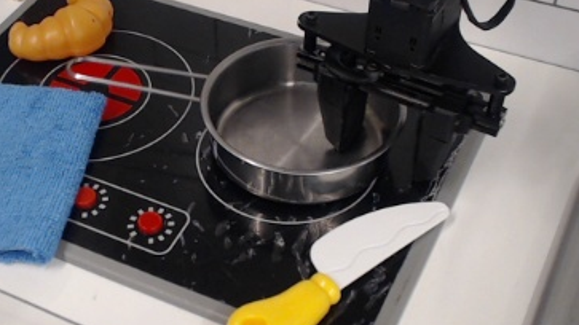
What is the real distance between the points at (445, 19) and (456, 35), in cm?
2.0
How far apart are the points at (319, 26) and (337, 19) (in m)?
0.009
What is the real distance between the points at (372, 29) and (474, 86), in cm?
5.0
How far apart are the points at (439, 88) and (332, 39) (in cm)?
5.4
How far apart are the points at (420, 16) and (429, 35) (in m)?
0.011
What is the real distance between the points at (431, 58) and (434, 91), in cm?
2.2
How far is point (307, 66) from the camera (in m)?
0.468
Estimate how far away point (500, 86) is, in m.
0.417
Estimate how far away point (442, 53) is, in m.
0.433
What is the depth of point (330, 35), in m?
0.444
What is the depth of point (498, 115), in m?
0.430
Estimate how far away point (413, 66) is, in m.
0.424
